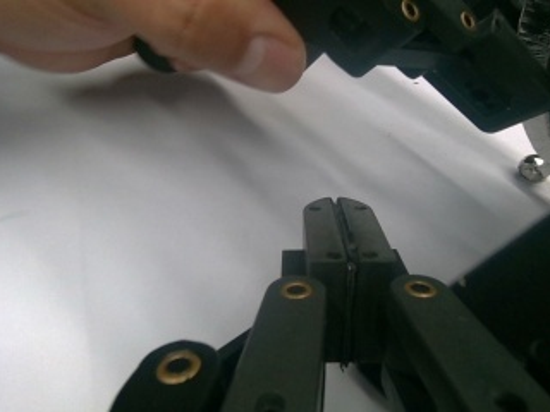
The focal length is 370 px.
If you measured straight from the spot at 26,253 to the small silver ball at pixel 530,167 with a ruler, what would you get? 19.1 cm.
Estimate the camera's range to the spot at 21,369. 10.5 cm.
What's the z-distance of the small silver ball at pixel 530,167 from the camera? 15.0 cm.
